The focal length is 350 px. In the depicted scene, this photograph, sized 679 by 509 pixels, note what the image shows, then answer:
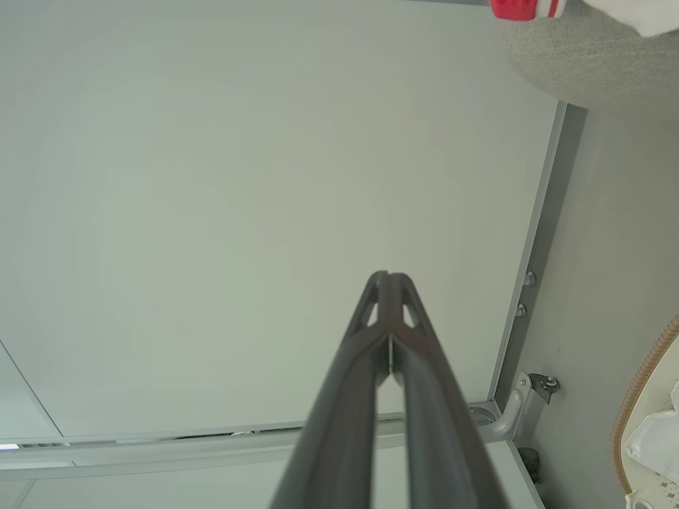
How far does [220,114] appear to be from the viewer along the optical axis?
605mm

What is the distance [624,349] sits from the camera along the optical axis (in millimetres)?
541

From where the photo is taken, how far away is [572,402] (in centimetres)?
68.4

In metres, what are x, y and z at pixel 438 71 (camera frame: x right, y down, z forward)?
(0.168, -0.311, 0.569)

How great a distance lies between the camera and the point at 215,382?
2.914ft

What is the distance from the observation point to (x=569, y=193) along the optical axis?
26.68 inches

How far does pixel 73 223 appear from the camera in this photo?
68.5cm

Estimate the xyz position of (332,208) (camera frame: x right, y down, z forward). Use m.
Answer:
(-0.012, -0.090, 0.682)

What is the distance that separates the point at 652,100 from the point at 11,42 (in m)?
0.819

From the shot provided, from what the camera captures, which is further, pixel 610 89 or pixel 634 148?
pixel 634 148

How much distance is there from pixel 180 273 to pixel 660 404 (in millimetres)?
806

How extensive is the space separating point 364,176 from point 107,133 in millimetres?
442

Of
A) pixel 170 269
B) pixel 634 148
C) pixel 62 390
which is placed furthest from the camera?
pixel 62 390

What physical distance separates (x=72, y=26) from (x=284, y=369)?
761 mm

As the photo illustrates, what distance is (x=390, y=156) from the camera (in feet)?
2.087

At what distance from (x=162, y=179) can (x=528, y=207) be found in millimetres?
709

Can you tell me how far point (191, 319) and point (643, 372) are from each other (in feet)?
2.626

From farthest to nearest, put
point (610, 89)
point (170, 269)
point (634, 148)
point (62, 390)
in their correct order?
point (62, 390), point (170, 269), point (634, 148), point (610, 89)

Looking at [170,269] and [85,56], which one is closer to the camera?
[85,56]

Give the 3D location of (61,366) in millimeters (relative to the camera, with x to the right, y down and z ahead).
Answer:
(-643, 260, 850)

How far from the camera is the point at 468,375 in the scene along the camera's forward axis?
905mm

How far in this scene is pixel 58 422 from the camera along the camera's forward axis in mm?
944

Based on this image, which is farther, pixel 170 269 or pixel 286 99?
pixel 170 269
